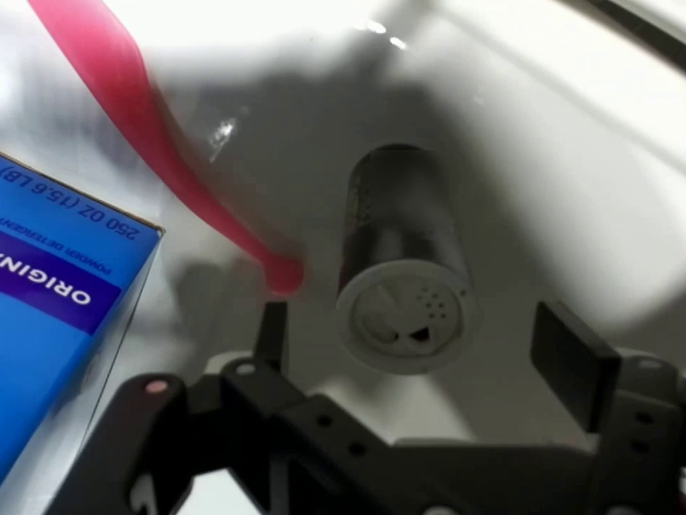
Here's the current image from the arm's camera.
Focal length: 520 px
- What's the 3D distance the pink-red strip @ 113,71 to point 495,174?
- 15.9 centimetres
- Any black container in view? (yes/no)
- Yes
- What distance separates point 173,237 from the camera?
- 24.4 centimetres
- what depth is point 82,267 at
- 19.5 centimetres
